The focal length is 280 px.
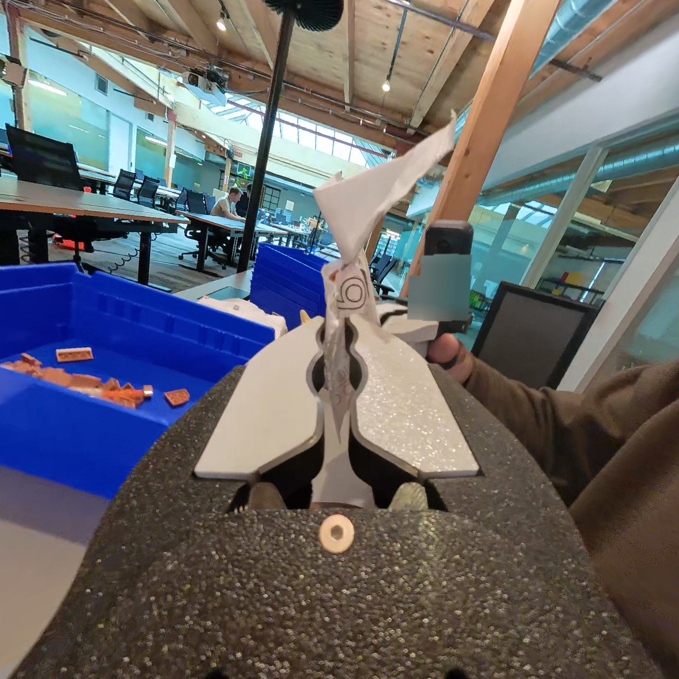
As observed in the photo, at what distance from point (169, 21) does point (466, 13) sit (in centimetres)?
471.2

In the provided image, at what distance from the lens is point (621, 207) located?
13.161 ft

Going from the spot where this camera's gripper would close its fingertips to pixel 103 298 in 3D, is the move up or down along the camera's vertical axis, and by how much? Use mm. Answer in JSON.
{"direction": "up", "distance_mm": 45}

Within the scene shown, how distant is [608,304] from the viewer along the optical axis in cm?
186.2

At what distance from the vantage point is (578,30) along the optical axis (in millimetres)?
1748

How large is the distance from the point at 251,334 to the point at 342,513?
0.35 metres

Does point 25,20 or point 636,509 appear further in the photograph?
point 25,20

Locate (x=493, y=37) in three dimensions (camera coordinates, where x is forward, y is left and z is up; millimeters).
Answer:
(2430, -1311, 2575)

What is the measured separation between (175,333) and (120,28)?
23.991 ft

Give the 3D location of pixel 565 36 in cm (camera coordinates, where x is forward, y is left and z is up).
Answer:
(181.0, -143.5, 192.5)

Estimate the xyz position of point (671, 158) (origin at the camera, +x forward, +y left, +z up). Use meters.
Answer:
(2.443, -2.846, 1.551)

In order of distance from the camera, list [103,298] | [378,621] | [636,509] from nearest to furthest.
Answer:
[378,621] < [636,509] < [103,298]

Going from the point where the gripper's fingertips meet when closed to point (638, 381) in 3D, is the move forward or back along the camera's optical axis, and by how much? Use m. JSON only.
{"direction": "forward", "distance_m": 0.188}

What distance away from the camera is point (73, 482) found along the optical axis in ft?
0.72

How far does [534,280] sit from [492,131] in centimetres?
181.7

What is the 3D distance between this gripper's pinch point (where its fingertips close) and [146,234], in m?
3.18

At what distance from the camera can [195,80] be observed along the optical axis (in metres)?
4.65

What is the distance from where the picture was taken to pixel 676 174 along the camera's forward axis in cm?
303.3

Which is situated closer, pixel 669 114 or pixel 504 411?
pixel 504 411

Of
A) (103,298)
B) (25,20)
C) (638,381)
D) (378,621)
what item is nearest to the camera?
(378,621)

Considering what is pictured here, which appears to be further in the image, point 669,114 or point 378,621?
point 669,114

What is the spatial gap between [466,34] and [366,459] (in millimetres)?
4199

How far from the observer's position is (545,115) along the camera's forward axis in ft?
10.69

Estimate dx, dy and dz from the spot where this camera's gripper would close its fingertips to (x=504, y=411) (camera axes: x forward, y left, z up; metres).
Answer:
(0.201, -0.200, -0.096)

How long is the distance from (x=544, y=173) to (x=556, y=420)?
4.43 m

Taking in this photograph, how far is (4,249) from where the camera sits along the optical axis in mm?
1660

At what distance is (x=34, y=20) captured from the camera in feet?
14.68
